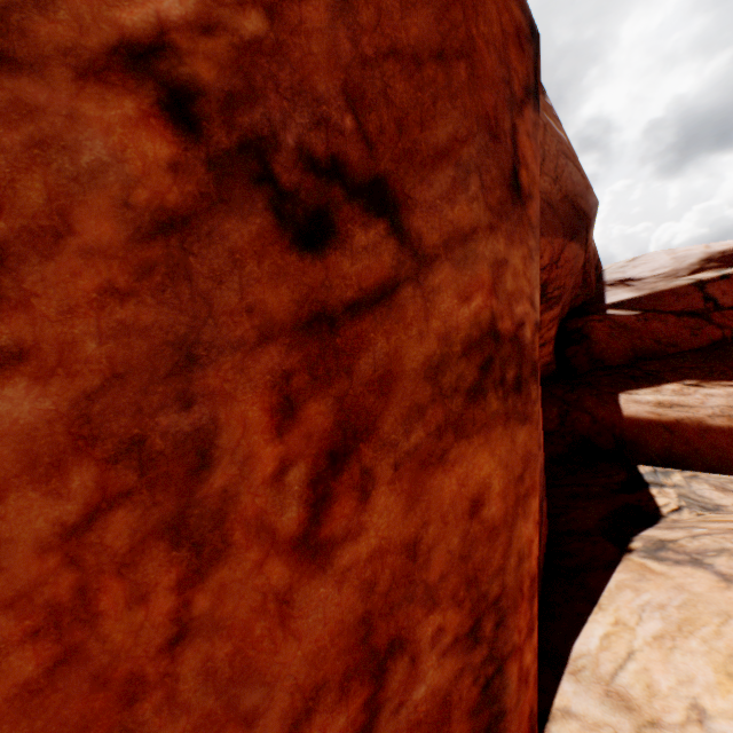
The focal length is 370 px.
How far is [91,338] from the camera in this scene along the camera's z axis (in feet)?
4.00

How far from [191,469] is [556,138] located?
13.6m

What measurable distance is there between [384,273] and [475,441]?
0.97 metres

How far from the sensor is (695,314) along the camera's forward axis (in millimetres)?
11289

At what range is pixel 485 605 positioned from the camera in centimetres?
196

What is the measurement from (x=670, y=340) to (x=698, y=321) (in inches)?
40.5

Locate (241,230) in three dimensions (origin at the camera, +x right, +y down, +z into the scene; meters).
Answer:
(-0.48, -0.52, 1.39)

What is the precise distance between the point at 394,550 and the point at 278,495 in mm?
637

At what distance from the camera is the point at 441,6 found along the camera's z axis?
5.59ft

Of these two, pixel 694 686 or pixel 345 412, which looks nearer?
pixel 345 412

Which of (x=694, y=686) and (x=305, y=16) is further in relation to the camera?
(x=694, y=686)

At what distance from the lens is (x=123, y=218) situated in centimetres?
124

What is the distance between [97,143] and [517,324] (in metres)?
2.10

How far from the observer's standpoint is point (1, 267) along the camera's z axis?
1.13 metres

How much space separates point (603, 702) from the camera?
2.88 m

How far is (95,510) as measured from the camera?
124 cm

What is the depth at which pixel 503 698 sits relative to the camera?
6.70 ft

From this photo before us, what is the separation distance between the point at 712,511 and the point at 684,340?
7.32 meters

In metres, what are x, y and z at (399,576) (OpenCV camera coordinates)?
(0.15, 1.00, 1.74)

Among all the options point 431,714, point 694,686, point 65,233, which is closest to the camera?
point 65,233

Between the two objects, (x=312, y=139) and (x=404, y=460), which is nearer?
(x=312, y=139)

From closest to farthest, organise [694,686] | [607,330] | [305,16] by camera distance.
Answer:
[305,16] < [694,686] < [607,330]

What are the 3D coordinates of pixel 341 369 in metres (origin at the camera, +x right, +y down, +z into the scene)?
(-0.11, 0.01, 1.58)
